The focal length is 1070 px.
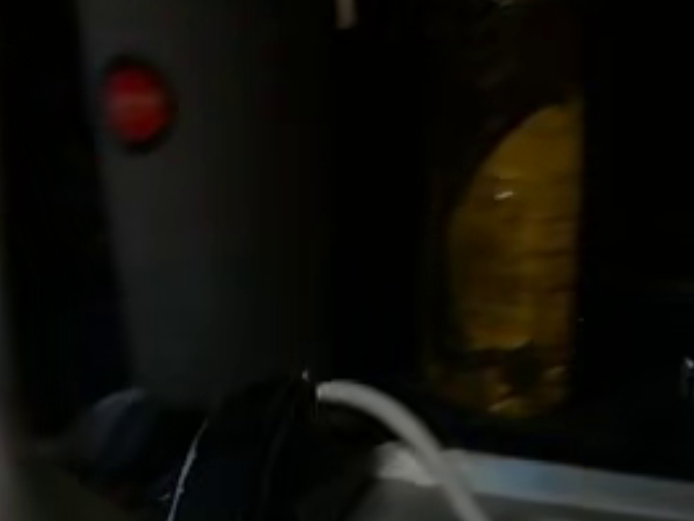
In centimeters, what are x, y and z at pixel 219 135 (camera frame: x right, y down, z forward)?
(-5.8, -5.7, 48.9)

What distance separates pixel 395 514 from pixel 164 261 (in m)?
0.16

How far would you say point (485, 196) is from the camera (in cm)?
52.3

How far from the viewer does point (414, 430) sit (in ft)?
1.66

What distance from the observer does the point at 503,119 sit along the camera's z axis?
1.649ft

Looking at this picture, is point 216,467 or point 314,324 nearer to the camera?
point 216,467

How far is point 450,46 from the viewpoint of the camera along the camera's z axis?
0.50 m

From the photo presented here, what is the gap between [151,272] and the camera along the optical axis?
51.9cm

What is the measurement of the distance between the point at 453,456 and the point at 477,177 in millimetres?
136

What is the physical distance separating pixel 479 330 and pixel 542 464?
7.6 centimetres

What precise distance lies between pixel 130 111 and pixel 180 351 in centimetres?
11.7

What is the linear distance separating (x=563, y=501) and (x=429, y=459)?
0.07 m

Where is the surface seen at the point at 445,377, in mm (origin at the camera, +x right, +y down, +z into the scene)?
(51, 60, 549)

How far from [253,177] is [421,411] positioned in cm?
14.4

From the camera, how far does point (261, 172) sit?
500mm

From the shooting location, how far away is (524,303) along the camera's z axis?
52.5cm

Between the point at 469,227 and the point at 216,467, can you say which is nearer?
the point at 216,467

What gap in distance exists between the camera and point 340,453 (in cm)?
51.0

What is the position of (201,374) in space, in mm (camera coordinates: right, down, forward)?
(-70, 55, 523)

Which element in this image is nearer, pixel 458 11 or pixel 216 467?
pixel 216 467

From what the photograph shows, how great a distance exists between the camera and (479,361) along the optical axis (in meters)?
0.54
